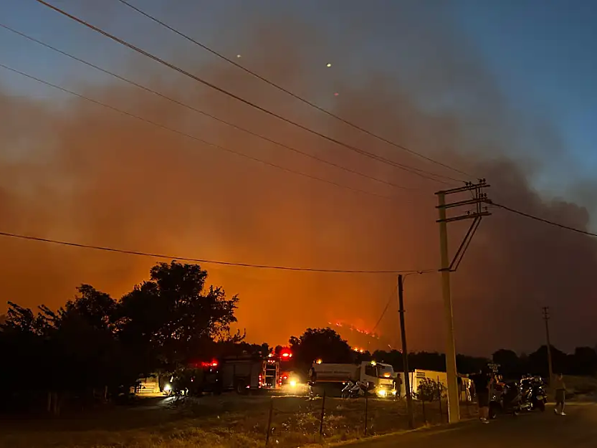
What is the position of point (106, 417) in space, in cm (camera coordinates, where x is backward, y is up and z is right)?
(-3151, -983, -973)

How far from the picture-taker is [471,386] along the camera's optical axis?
4211 cm

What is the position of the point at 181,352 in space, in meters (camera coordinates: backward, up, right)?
(-66.11, -13.71, -12.45)

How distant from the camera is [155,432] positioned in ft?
69.2

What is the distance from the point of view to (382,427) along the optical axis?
78.2ft

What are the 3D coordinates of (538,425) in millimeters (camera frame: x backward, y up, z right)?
(-23945, -7896, 9400)

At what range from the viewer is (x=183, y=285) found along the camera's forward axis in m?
70.0

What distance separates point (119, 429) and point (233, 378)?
25.3 m

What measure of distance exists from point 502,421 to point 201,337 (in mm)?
46546

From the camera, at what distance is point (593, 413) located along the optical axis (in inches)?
1235

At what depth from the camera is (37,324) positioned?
41023 millimetres

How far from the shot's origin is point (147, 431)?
70.9 ft

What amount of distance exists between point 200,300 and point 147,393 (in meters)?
12.4

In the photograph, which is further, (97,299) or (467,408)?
(97,299)

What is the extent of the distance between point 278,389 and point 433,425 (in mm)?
26151

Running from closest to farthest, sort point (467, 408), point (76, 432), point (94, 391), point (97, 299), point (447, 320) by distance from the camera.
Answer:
point (76, 432)
point (447, 320)
point (467, 408)
point (94, 391)
point (97, 299)

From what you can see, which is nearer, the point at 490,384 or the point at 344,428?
the point at 344,428

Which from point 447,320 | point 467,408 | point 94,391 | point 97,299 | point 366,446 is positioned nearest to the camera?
point 366,446

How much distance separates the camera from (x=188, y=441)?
18.7 meters

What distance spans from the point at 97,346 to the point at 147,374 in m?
10.4

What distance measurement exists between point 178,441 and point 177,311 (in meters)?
49.3

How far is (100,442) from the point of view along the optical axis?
18369mm

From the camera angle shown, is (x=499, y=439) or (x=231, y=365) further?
(x=231, y=365)
